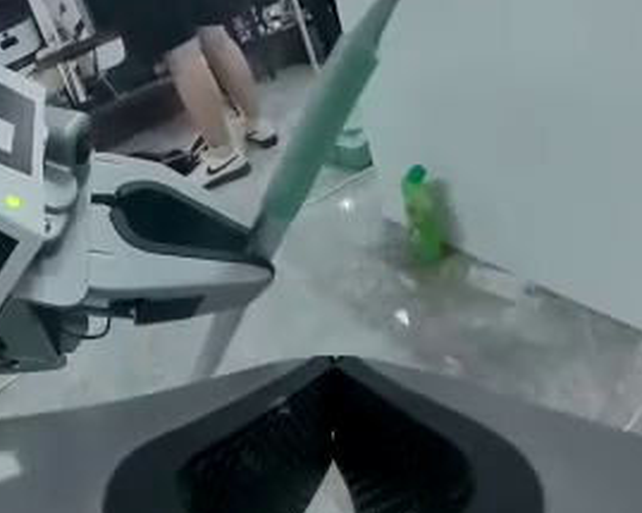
**Question:** How long would a straight line from the point at column 115, row 237 to the point at column 278, row 94 be?
A) 2486 mm B) 25102 mm C) 5373 mm D) 11613 mm
**Answer:** A

**Question:** Tell me the distance from the viewpoint to the point at column 385, row 235.
A) 886 mm B) 489 mm
**Answer:** A

**Question:** How far away does the point at column 640, row 184 sit from the point where this was shot?
A) 595 mm B) 378 mm C) 938 mm D) 1477 mm
**Answer:** B

**Question:** Checking: how far is the point at column 115, row 237 from my camera right now?
A) 105 mm B) 228 mm C) 71 mm D) 154 mm
**Answer:** D

